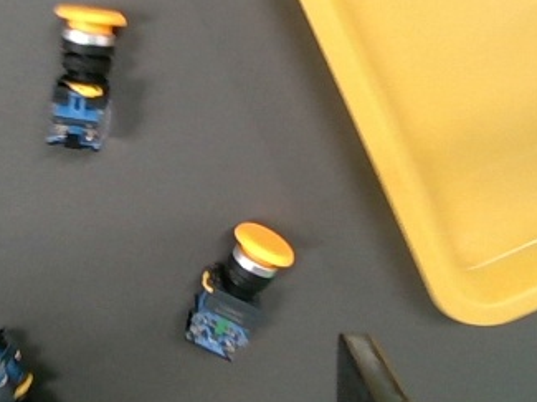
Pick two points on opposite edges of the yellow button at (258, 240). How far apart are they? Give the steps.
Real size ≈ 3.7 cm
Edge pixels: (242, 224), (286, 267)
Apparent size = √((286 - 242)² + (267 - 224)²) = 62 px
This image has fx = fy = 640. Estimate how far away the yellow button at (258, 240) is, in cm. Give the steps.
Distance = focal length × real size / apparent size = 640 × 3.7 / 62 = 38.2 cm
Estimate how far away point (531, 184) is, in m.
0.394
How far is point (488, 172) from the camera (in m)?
0.393
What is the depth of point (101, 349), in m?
0.424
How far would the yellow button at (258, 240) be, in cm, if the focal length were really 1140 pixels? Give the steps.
Distance = focal length × real size / apparent size = 1140 × 3.7 / 62 = 68.0 cm
